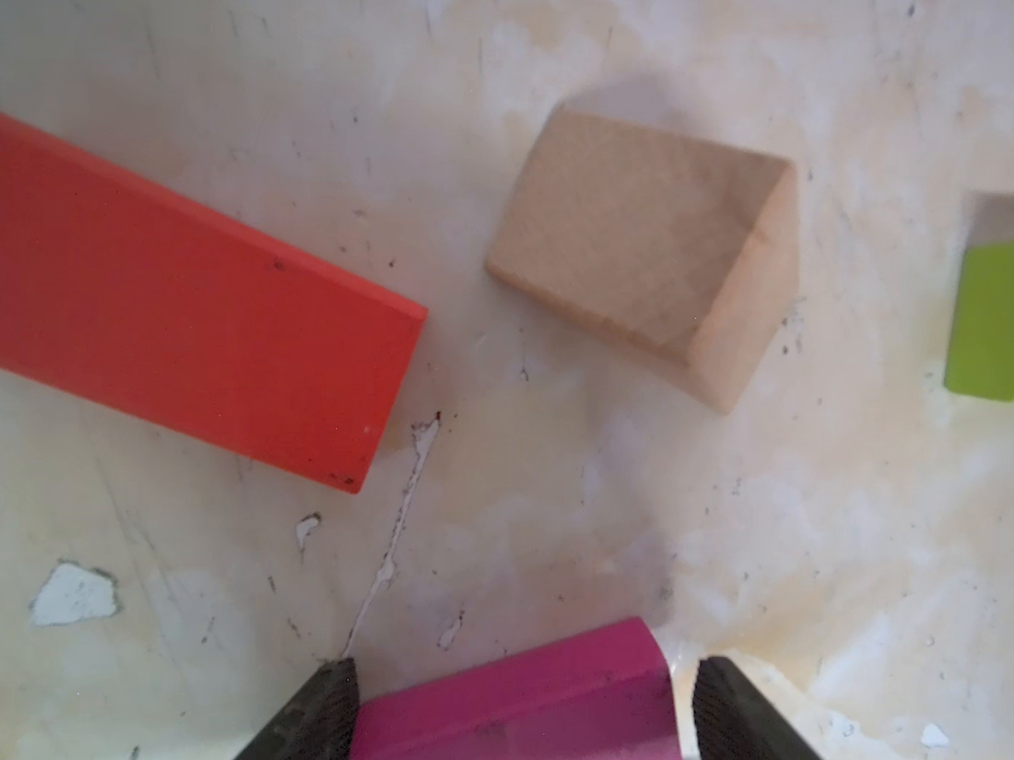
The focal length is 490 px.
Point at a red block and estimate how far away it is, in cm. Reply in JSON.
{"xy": [85, 279], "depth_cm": 6.5}
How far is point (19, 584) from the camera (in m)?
0.081
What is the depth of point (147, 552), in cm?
8.4
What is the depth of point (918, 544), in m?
0.118
